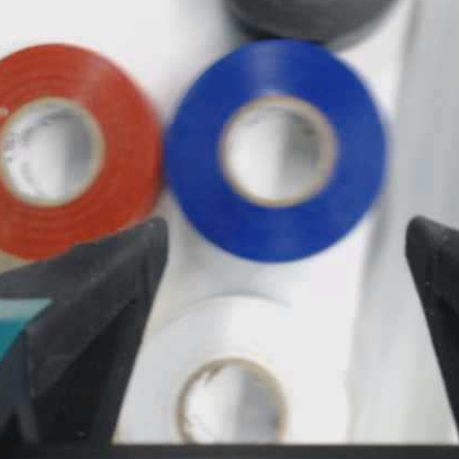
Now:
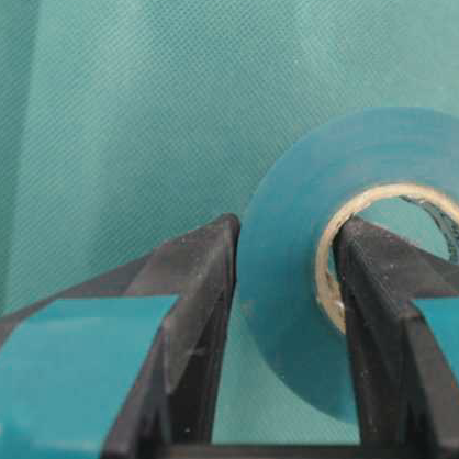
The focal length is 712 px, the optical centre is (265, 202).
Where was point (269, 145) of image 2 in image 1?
out of view
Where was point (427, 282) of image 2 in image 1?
on the gripper
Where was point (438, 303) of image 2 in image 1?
on the gripper
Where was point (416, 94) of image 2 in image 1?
out of view
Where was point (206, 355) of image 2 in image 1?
on the gripper
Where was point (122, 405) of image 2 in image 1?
on the gripper
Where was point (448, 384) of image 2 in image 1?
on the gripper
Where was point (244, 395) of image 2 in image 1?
out of view
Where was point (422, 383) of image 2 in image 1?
on the gripper
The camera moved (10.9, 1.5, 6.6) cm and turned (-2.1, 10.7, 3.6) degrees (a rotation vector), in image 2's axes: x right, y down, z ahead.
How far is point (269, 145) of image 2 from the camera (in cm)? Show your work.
Same point in image 1: out of view, so can't triangulate
Depth by eye ≈ 20.4 cm
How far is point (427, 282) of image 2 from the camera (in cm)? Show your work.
Same point in image 1: it moves with the camera, so can't triangulate
Depth by eye ≈ 11.0 cm
